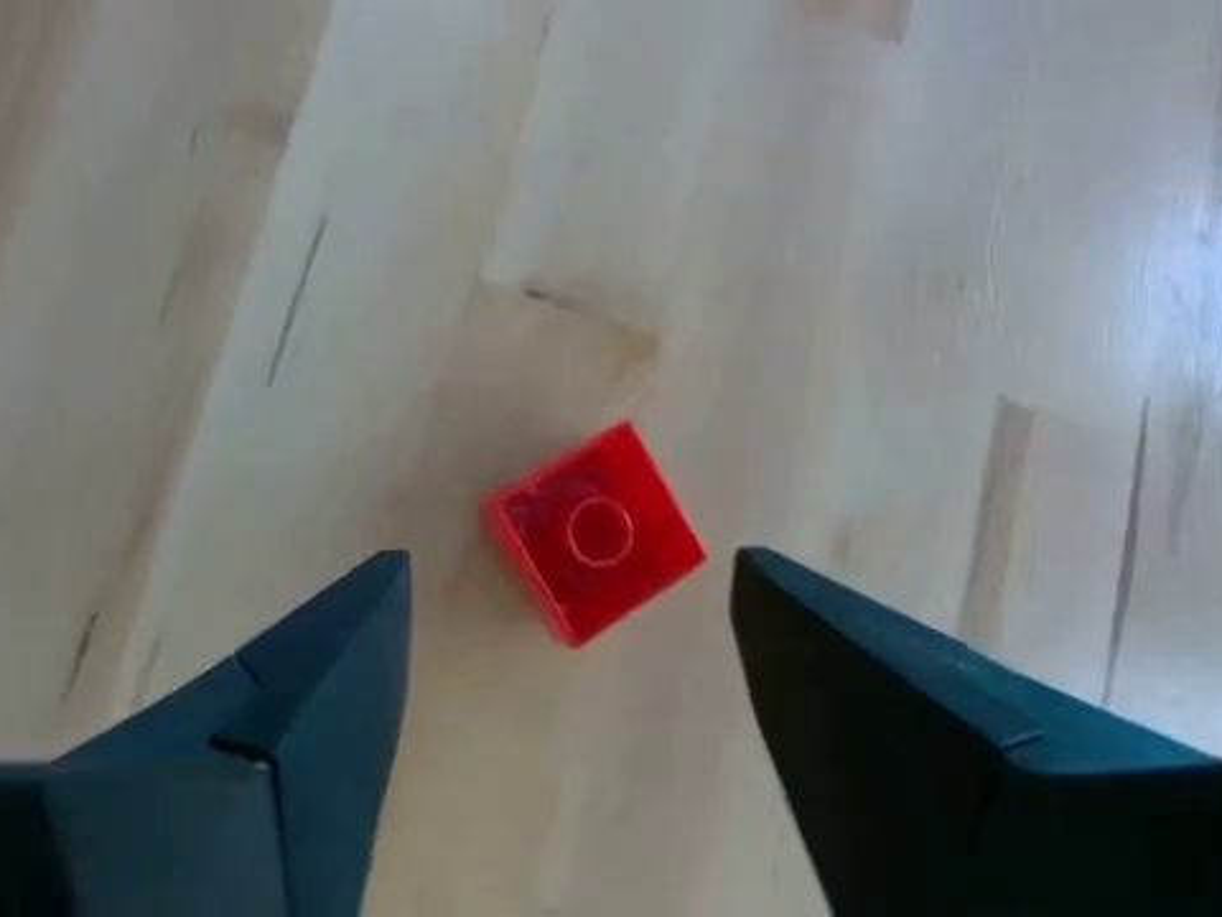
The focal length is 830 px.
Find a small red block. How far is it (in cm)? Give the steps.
Pixel: (596, 533)
Edge pixels: (555, 461), (637, 605)
Span in the image = sqrt((637 - 555)**2 + (605 - 461)**2) = 166 px
Real span ~ 3.1 cm
Distance from the camera = focal length * real span / span in the image = 830 * 3.1 / 166 = 15.5 cm
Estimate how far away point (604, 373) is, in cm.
18.0
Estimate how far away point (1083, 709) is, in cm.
6.6
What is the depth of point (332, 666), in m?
0.073
